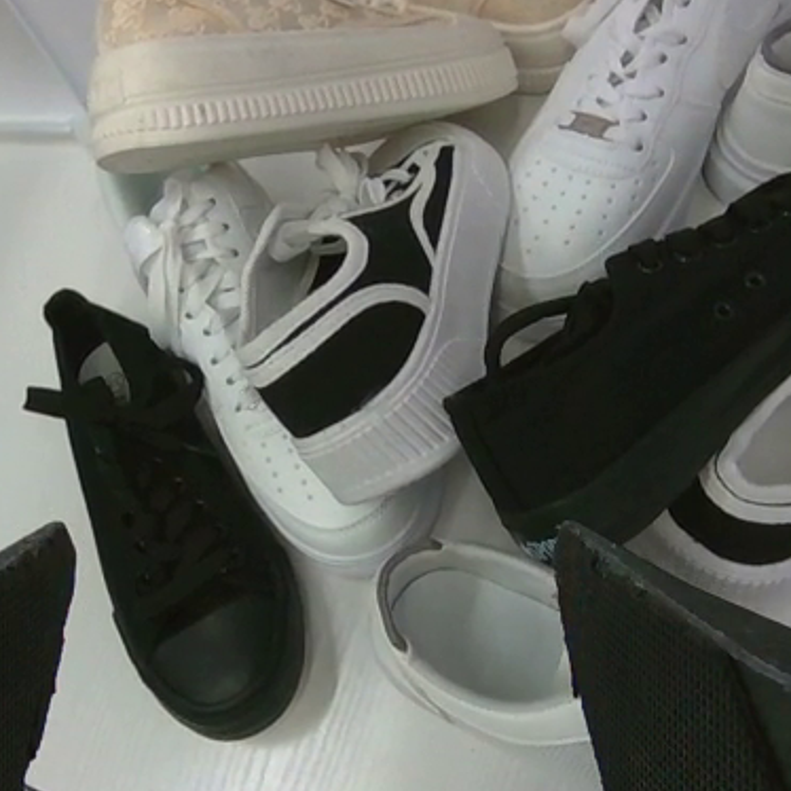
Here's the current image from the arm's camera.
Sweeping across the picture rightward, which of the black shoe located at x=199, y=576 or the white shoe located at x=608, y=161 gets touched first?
the black shoe

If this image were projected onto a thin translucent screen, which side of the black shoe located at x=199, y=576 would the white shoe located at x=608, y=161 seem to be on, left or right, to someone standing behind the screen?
left

